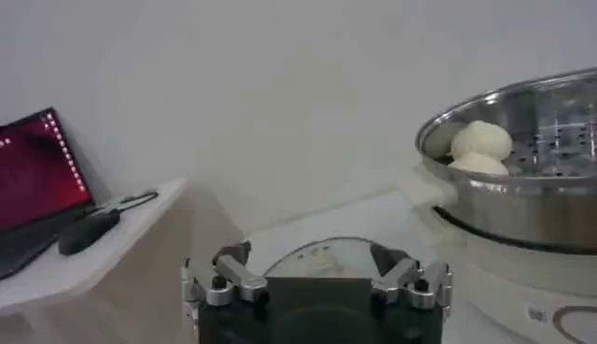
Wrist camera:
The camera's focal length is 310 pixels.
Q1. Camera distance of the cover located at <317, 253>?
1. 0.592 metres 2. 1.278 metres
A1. 1

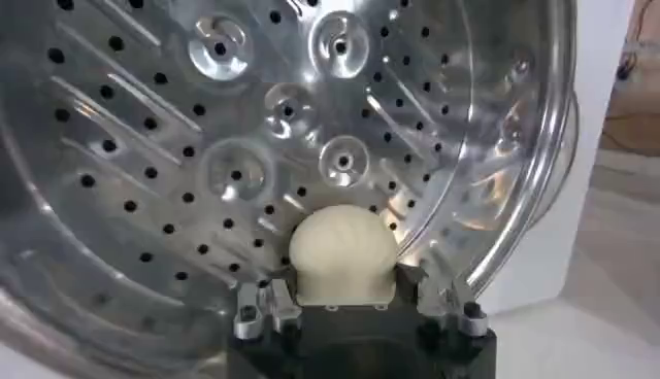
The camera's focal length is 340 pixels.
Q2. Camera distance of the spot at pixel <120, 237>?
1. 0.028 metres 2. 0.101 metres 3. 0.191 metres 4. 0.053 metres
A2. 3

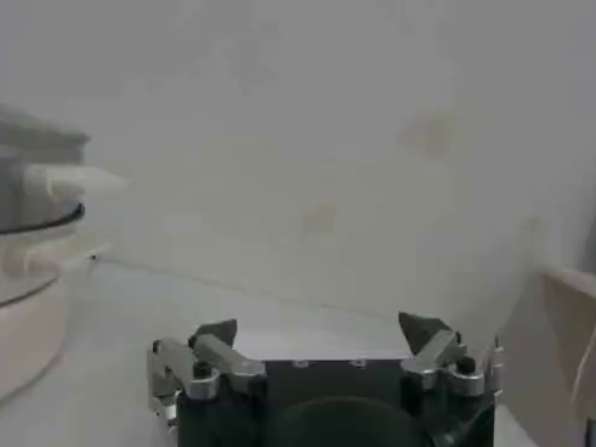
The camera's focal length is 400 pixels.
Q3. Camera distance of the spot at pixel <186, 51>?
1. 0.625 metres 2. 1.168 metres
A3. 1

